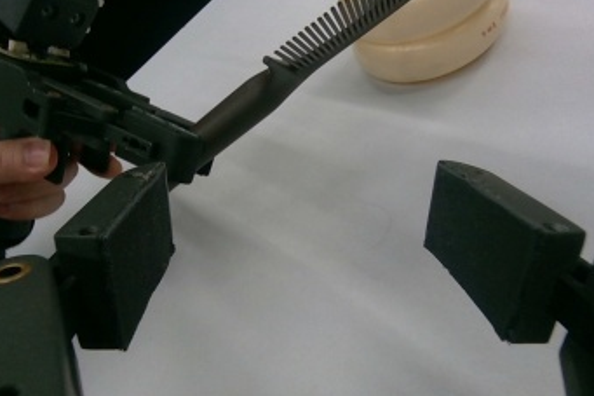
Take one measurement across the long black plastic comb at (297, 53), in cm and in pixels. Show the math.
True size ≈ 1.6 cm
Opposite edges: (288, 42), (312, 72)
Size in the image = sqrt((312 - 288)^2 + (72 - 42)^2) = 38 px
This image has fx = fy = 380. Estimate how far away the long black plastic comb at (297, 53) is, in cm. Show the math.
Distance from the camera = focal length * true size / size in the image = 380 * 1.6 / 38 = 16.0 cm
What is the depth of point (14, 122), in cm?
16.8
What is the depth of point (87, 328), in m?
0.07
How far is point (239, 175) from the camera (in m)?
0.29
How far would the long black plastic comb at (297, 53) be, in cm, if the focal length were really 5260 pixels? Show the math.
Distance from the camera = focal length * true size / size in the image = 5260 * 1.6 / 38 = 221.5 cm
